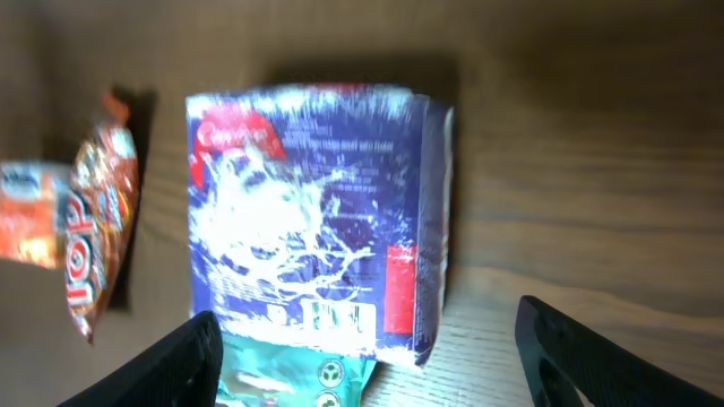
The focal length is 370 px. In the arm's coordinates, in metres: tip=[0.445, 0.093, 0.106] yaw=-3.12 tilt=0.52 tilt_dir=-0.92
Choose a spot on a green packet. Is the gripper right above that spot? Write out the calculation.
Green packet: pixel (275, 377)
Where the gripper would land: (408, 282)
Error right in the image ≈ -0.076 m
Error up in the image ≈ -0.061 m
Image right, in the arm's axes = (cos(yaw), sin(yaw)) = (cos(-3.12), sin(-3.12)) = (-1.000, -0.022)
Image up, in the arm's axes = (-sin(yaw), cos(yaw)) = (0.022, -1.000)
Move = error right × image right + error up × image up = -0.076 × (-1.000, -0.022) + (-0.061) × (0.022, -1.000) = (0.075, 0.063) m
Goal = tip + move = (0.445, 0.093) + (0.075, 0.063) = (0.520, 0.156) m
Distance to move = √(0.075² + 0.063²) = 0.098 m
Lined up (within 0.02 m)? 0.098 ≥ 0.02, so no
